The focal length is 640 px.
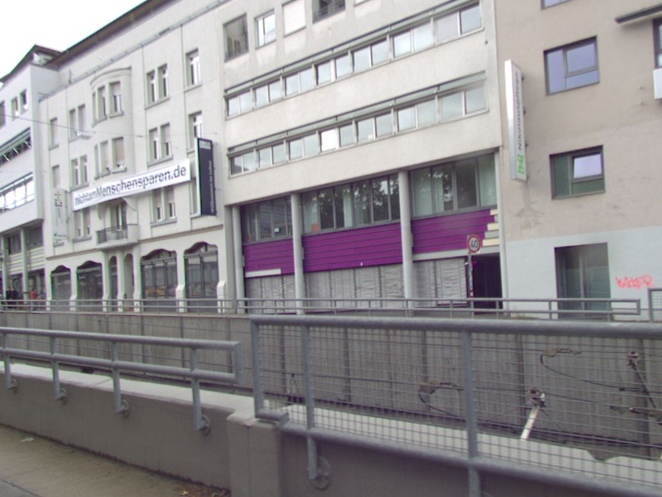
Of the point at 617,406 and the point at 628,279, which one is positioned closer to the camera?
the point at 617,406

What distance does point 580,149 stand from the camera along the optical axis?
2224cm

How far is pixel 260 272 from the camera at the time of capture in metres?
33.5

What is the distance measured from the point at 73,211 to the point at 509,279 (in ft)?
105

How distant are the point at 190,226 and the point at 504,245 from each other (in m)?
18.8

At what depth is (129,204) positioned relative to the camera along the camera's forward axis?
3951 cm

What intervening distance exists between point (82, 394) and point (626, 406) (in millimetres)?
17532

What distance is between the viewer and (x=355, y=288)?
96.6 ft

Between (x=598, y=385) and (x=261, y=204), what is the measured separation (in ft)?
83.0

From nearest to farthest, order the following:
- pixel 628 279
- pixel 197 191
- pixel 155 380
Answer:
pixel 155 380, pixel 628 279, pixel 197 191

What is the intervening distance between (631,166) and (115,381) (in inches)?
707

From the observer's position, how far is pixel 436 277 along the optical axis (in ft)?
87.6

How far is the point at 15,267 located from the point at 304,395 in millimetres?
47087

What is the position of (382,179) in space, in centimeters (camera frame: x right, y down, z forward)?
(230, -296, 2868)

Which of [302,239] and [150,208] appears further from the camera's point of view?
[150,208]

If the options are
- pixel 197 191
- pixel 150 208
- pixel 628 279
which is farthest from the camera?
pixel 150 208

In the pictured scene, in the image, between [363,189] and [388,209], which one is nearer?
[363,189]

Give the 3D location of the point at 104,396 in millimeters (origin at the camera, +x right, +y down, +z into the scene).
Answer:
(-7341, 4665, 20430)

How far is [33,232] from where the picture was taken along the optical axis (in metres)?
50.9

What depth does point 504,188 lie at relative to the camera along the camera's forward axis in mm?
23834

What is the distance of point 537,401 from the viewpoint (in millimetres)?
10868

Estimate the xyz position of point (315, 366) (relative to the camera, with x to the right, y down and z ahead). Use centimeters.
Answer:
(-35, 259, 1430)

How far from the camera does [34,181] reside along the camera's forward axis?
47.8 metres
